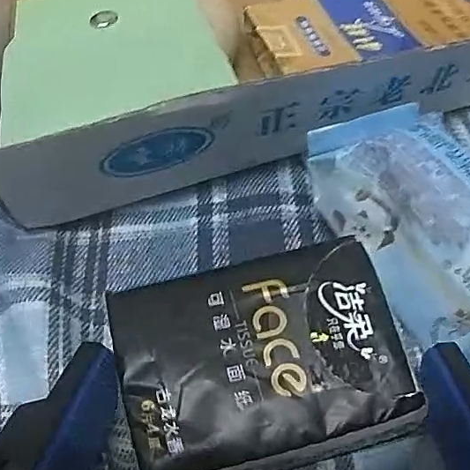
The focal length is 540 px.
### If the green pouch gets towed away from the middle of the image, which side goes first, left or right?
left

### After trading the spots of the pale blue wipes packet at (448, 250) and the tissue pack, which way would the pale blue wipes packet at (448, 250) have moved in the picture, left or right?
left

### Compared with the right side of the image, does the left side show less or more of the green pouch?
more

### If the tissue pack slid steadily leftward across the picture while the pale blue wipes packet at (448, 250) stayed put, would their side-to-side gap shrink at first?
no

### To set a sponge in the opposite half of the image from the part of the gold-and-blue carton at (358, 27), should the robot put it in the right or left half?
left

